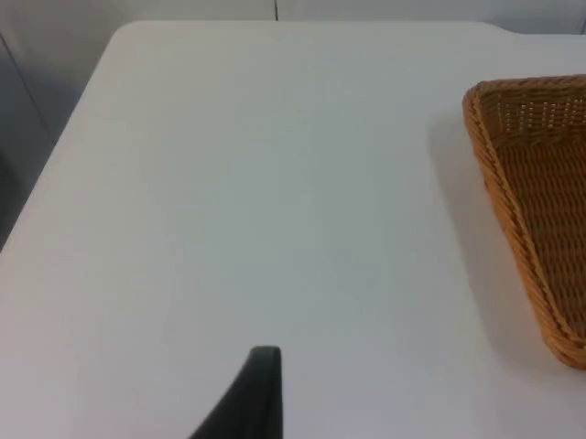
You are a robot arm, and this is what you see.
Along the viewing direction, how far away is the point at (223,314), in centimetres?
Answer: Approximately 45.7 cm.
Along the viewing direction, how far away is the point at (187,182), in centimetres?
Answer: Approximately 55.6 cm.
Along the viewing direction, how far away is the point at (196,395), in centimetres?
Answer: Approximately 41.4 cm.
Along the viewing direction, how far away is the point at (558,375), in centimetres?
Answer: Approximately 41.5 cm.
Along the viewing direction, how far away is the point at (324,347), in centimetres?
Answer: Approximately 43.6 cm.
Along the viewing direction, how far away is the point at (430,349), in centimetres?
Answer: Approximately 43.2 cm.
